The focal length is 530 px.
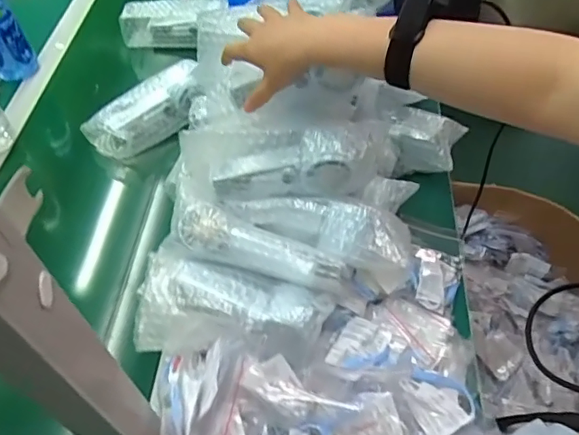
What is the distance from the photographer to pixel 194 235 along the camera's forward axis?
0.541 metres

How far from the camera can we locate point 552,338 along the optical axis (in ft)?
3.537

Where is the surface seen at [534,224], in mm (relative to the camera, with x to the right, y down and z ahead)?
(535, 16, 1146)

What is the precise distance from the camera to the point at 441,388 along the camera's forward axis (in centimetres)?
52.0

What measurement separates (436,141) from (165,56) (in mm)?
535

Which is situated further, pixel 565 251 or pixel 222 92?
pixel 565 251

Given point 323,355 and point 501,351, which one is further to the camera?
point 501,351

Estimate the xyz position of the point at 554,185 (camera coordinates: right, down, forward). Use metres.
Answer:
(0.545, -0.065, 1.081)

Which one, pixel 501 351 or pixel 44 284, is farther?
pixel 501 351

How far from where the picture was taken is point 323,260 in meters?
0.491

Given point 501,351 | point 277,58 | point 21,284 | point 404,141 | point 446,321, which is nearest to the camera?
point 21,284

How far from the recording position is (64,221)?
37.78 inches

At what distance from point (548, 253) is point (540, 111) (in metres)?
0.884

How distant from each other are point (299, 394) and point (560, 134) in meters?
0.310

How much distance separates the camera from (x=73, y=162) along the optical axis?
3.461 ft

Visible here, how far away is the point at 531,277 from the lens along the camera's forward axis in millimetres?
1158

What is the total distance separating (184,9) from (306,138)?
1.607ft

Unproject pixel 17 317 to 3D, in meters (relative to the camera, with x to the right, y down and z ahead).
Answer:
(-0.127, 0.046, 0.245)

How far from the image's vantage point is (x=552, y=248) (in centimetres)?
114.8

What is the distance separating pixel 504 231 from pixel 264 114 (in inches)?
29.30

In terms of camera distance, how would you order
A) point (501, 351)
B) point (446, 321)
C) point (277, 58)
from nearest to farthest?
point (277, 58) < point (446, 321) < point (501, 351)

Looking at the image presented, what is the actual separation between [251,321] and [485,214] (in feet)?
2.569

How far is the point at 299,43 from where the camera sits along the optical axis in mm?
463
